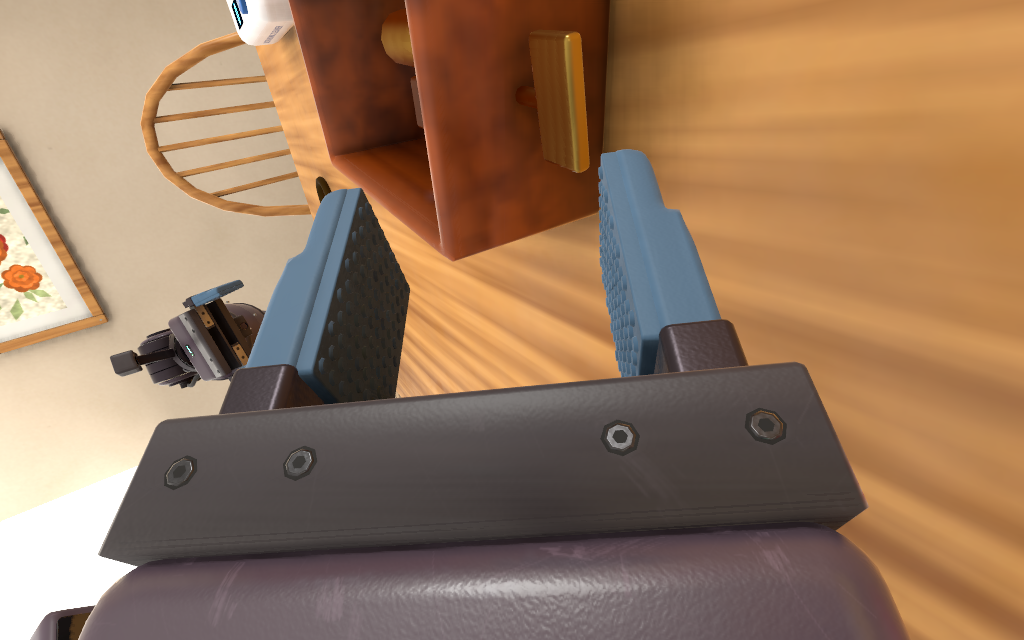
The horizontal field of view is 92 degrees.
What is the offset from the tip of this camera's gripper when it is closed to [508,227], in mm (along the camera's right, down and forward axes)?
(4, -12, 63)

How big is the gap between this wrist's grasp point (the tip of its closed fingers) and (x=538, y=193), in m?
0.07

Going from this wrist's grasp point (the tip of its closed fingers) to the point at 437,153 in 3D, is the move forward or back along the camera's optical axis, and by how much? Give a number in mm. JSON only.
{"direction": "forward", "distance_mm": 34}

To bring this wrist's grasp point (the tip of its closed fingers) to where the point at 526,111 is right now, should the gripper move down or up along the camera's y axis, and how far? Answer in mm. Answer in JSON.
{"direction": "up", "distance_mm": 50}

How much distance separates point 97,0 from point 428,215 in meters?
1.51

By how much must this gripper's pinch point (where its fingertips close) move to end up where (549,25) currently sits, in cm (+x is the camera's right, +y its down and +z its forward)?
(1.8, -7.4, 3.4)

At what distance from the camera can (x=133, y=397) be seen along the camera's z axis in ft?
4.71

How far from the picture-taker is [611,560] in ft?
0.18

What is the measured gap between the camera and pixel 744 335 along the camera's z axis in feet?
0.57

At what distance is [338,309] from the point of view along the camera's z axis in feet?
0.32

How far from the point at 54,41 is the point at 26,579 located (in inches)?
111.78

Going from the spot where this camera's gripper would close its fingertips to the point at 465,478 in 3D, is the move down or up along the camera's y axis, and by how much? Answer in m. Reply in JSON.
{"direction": "down", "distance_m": 0.044}

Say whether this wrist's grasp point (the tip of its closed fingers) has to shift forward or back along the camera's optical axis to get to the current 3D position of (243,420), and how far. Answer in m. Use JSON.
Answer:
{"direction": "back", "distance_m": 0.056}

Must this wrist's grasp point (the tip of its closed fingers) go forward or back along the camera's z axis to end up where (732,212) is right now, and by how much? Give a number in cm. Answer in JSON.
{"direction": "forward", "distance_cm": 3.2}

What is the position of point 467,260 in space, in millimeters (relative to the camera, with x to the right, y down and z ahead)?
(-33, -44, 364)

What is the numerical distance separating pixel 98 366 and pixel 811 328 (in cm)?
174.3

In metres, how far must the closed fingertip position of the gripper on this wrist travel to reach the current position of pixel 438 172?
0.05

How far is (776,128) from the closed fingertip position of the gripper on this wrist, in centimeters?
8.6

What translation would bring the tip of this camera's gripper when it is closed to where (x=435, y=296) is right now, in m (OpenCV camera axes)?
(-0.066, 0.002, 0.330)

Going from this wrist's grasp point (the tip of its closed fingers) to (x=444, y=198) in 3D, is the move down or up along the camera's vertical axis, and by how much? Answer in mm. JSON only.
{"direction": "up", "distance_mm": 19}
